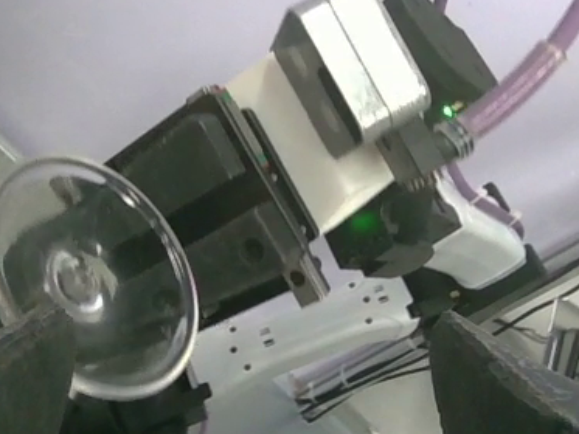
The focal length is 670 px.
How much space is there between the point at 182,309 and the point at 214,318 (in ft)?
0.156

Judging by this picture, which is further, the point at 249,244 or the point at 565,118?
the point at 565,118

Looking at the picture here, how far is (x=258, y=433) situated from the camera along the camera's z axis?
80.4cm

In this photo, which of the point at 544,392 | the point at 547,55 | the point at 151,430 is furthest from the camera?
the point at 151,430

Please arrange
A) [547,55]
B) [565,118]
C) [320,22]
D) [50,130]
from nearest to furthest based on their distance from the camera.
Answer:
[320,22]
[547,55]
[565,118]
[50,130]

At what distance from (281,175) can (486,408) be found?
0.406 feet

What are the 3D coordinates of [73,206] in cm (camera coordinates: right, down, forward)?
(-6.0, -0.3, 18.4)

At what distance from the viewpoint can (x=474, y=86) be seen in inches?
10.19

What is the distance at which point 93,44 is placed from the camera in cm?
72.6

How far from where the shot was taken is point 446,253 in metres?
0.455

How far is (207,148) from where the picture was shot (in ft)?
0.663

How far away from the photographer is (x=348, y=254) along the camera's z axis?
343mm

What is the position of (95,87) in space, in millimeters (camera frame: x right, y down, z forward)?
(-218, -145, 751)

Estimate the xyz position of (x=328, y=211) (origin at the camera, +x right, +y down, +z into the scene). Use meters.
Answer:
(0.013, -0.002, 0.219)

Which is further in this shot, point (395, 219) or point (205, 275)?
point (395, 219)

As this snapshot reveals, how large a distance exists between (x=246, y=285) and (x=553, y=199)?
2.002ft

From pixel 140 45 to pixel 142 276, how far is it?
57.2 centimetres

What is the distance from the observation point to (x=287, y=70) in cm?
20.9

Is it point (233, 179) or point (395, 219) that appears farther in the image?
point (395, 219)

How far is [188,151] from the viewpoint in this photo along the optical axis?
20.4 cm

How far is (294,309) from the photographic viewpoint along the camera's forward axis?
1.829ft

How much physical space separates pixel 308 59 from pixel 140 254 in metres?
0.075

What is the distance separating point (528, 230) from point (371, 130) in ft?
2.068
